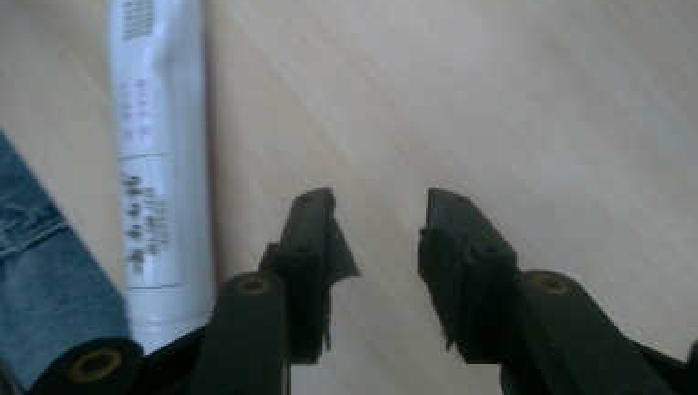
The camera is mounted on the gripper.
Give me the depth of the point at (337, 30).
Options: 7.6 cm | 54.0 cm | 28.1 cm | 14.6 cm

14.6 cm

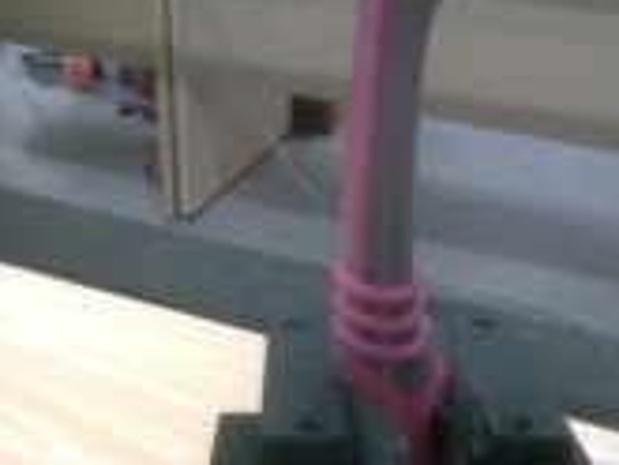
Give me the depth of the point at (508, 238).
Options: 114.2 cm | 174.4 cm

174.4 cm

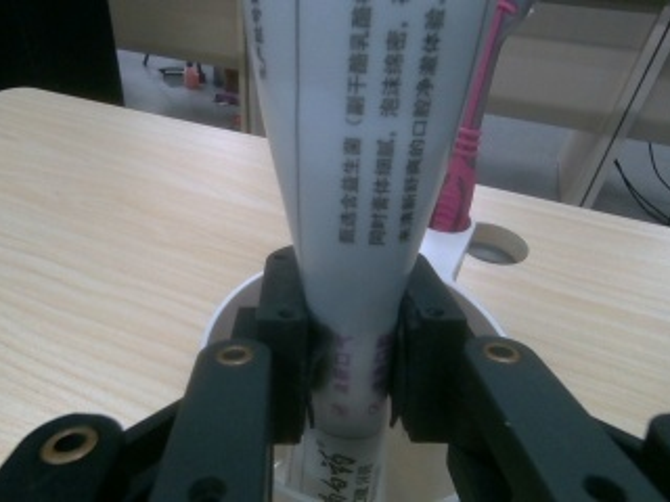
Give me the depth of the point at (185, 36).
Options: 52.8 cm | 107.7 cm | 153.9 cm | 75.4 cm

153.9 cm

